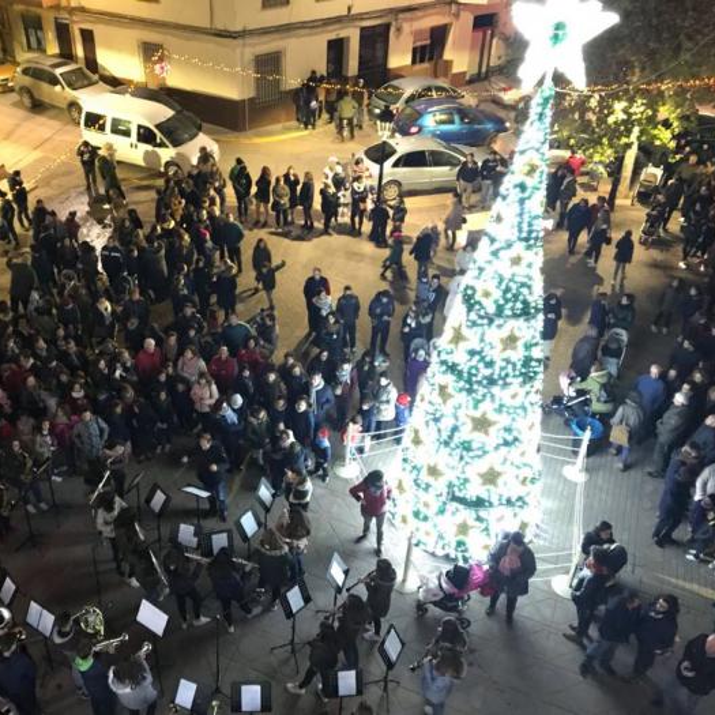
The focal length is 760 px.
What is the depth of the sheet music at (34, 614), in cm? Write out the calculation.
Edge pixels: (36, 602), (30, 626)
Physical size ≈ 27.4 cm
Apparent size = √((36 - 30)² + (626 - 602)²) = 25 px
Distance = focal length × physical size / apparent size = 760 × 27.4 / 25 = 833.0 cm
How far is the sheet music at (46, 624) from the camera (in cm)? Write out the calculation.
Edge pixels: (49, 611), (43, 635)
Physical size ≈ 26.8 cm
Apparent size = √((49 - 43)² + (635 - 611)²) = 25 px
Distance = focal length × physical size / apparent size = 760 × 26.8 / 25 = 814.7 cm
